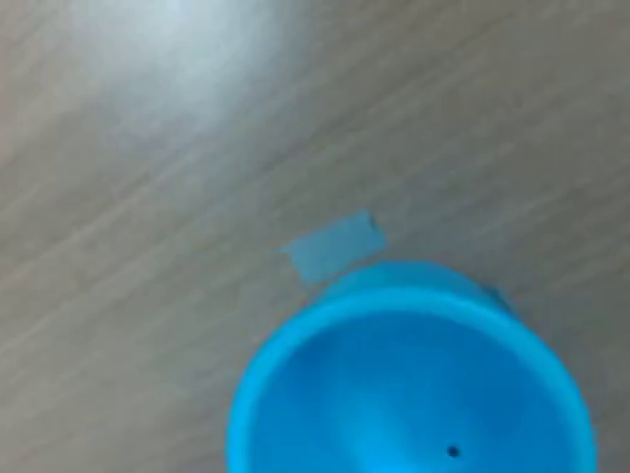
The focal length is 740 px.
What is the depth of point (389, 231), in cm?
26.3
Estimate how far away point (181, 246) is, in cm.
27.8
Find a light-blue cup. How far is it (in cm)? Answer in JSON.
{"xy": [412, 411], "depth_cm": 27.1}
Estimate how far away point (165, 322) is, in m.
0.287
